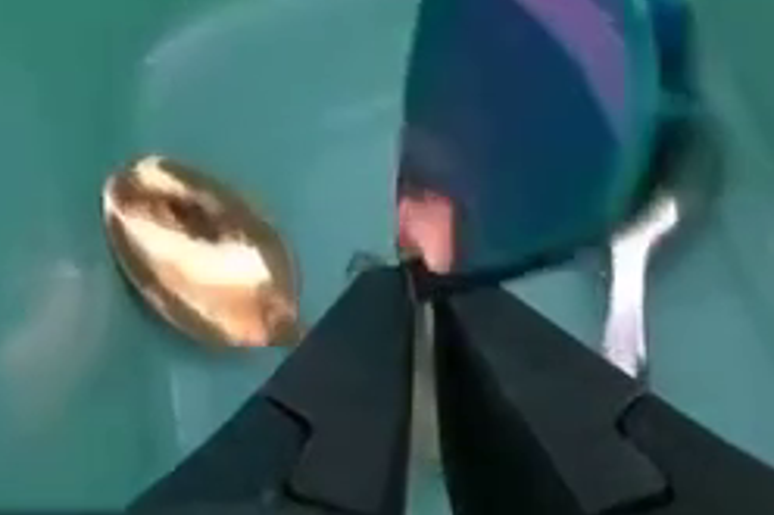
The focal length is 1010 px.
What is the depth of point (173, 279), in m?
0.23
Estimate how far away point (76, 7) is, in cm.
25.4
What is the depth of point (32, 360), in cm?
18.3
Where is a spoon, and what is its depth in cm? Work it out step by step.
Location: (195, 248)
Edges: (151, 310), (250, 211)
Span in the image = sqrt((250 - 151)^2 + (310 - 211)^2) = 140 px
True span ≈ 3.3 cm
Depth = focal length * true span / span in the image = 1010 * 3.3 / 140 = 23.8 cm
